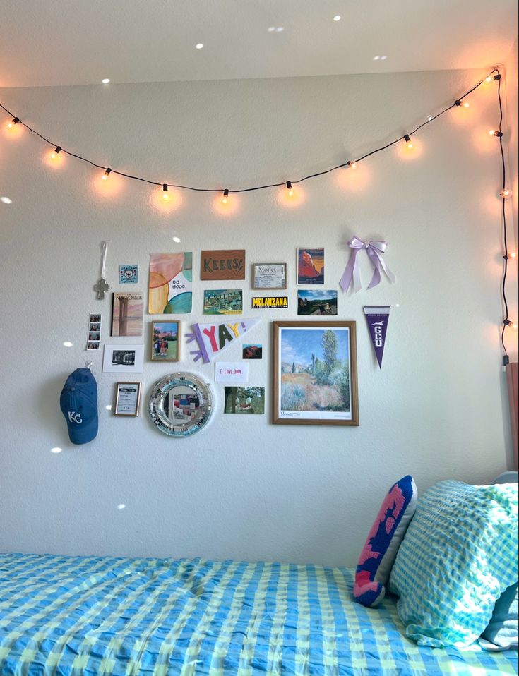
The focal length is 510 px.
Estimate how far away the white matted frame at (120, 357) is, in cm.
224.6
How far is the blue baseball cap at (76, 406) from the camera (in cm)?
216.2
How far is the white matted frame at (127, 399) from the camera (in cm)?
221.3
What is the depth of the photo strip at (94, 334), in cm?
227.7
